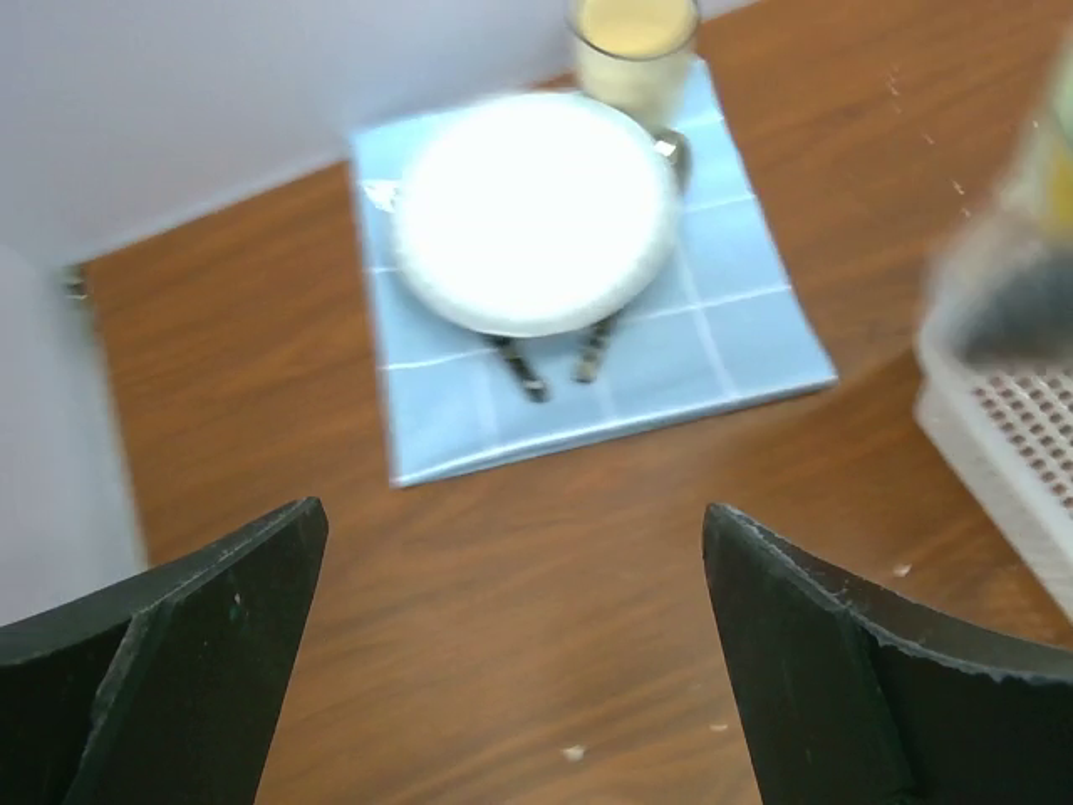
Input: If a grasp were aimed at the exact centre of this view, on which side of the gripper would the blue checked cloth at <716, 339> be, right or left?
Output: right
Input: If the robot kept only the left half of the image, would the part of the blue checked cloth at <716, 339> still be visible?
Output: no
